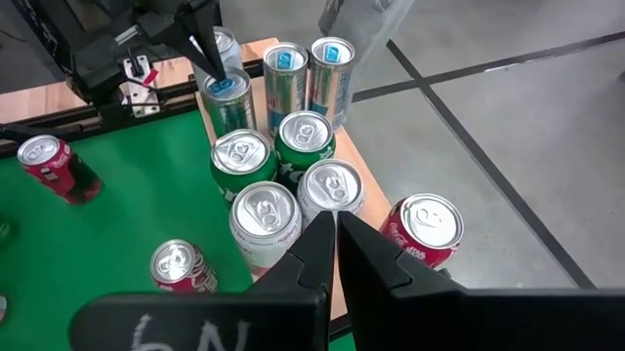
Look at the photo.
* **closer one (the spot at pixel (x=621, y=124), the spot at pixel (x=133, y=324)):** the spot at pixel (x=133, y=324)
* **line length the spot at pixel (x=192, y=167) to the spot at pixel (x=621, y=124):** 2.4m
* **the spot at pixel (x=494, y=51) vs the spot at pixel (x=603, y=115) depth delta:** 0.3m
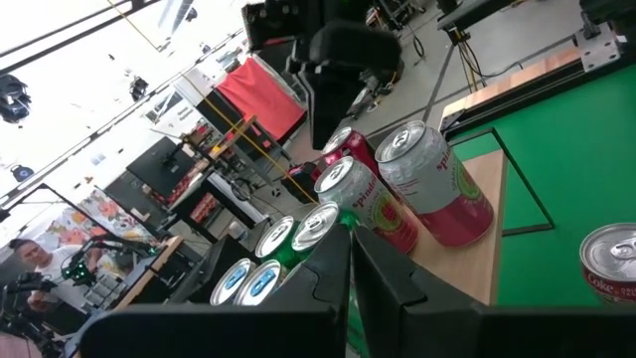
* **closer one (the spot at pixel (x=506, y=129), the spot at pixel (x=131, y=132)):** the spot at pixel (x=506, y=129)
* **line length the spot at pixel (x=506, y=129) to the spot at pixel (x=423, y=233):** 0.4m
* **the spot at pixel (x=256, y=100) vs the spot at pixel (x=96, y=175) depth delta:** 1.2m
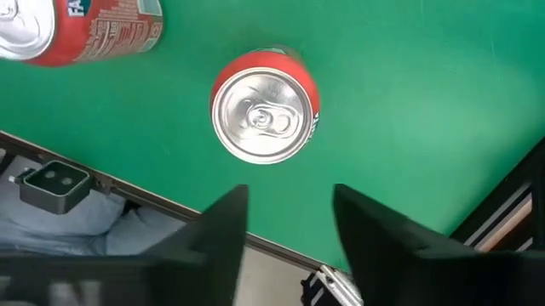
* **line length the spot at pixel (x=54, y=112) to the spot at pixel (x=440, y=173):** 0.4m
* **the spot at pixel (x=48, y=108) vs the spot at pixel (x=101, y=54) depth delta:** 0.1m
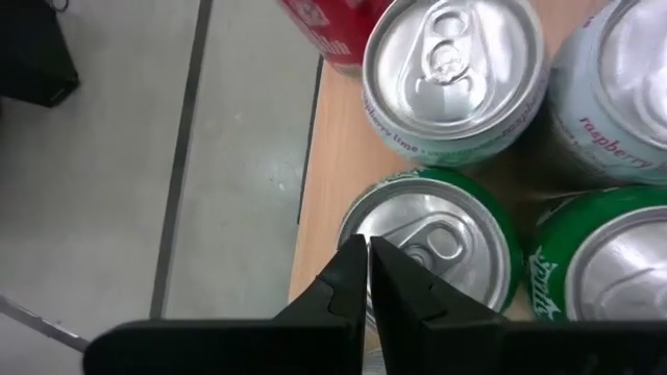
* **line length the spot at pixel (x=38, y=104) to the spot at pixel (x=593, y=230):** 2.6m
* **the spot at pixel (x=240, y=301) vs the spot at pixel (x=593, y=230) depth delta:** 1.3m
